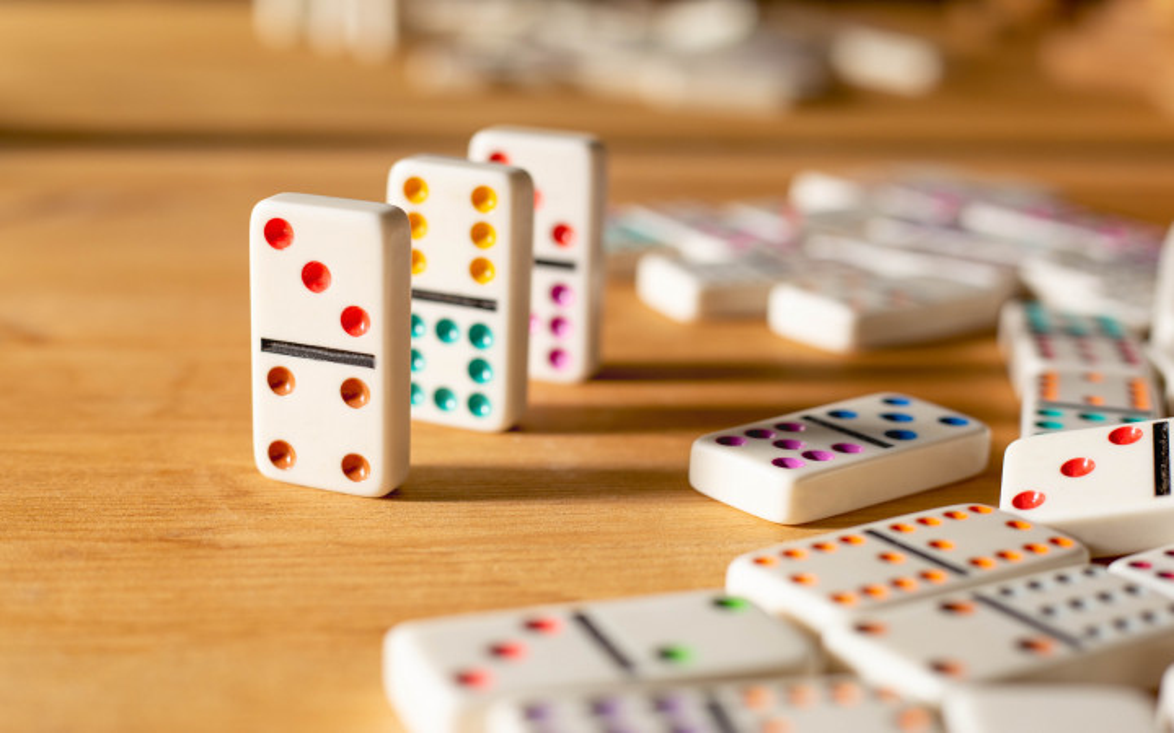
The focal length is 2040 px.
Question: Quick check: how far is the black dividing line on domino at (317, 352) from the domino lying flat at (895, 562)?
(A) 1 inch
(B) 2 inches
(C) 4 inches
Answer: (C) 4 inches

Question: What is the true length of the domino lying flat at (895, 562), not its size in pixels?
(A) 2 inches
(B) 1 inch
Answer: (A) 2 inches

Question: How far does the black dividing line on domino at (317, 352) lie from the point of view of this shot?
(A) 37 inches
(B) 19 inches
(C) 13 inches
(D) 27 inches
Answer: (C) 13 inches

